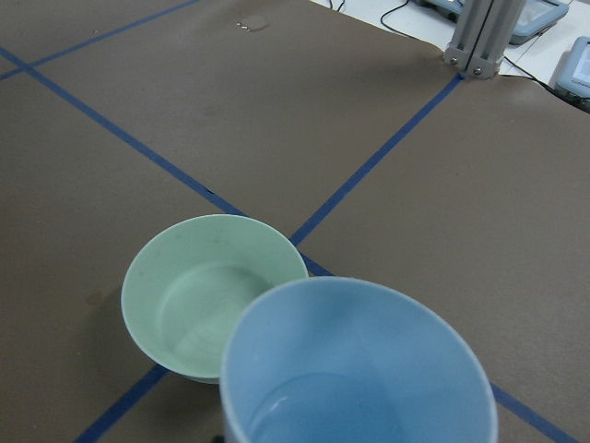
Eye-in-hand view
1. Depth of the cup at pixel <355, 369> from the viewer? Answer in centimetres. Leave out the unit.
16.8
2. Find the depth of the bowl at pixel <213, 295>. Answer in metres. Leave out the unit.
0.318
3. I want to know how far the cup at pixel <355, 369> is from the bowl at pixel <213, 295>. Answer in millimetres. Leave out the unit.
173
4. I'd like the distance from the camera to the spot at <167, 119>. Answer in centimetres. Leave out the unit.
45.5
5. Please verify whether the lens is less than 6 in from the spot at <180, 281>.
nope
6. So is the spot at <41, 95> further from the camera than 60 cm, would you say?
nope
